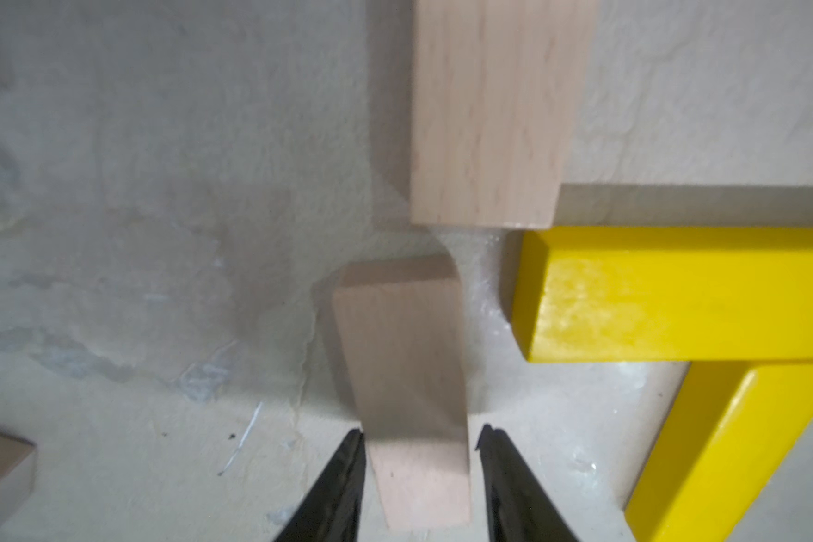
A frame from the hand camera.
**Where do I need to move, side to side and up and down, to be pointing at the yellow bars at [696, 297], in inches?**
Right 2.4 inches; up 2.0 inches

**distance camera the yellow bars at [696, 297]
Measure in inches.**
2.8 inches

